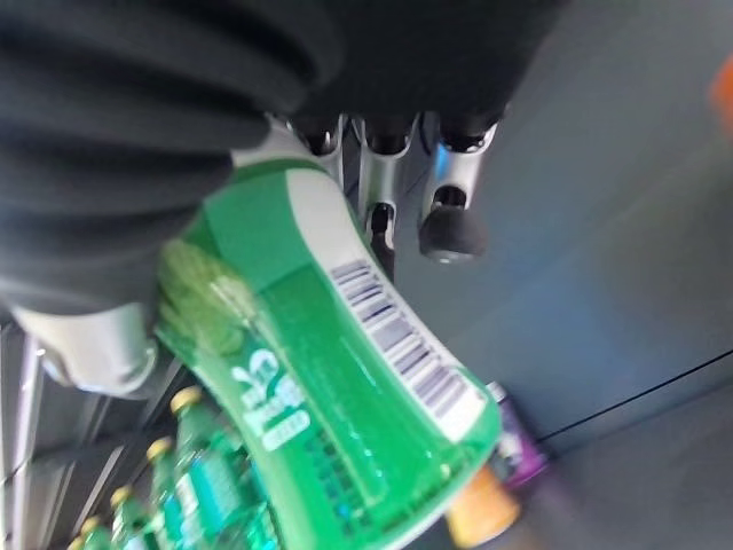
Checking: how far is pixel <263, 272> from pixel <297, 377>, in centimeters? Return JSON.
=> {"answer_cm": 2.2}
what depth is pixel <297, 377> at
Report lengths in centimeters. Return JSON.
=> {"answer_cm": 7.1}
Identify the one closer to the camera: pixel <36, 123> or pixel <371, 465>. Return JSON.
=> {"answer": "pixel <36, 123>"}
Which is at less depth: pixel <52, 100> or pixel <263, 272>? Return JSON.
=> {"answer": "pixel <52, 100>"}
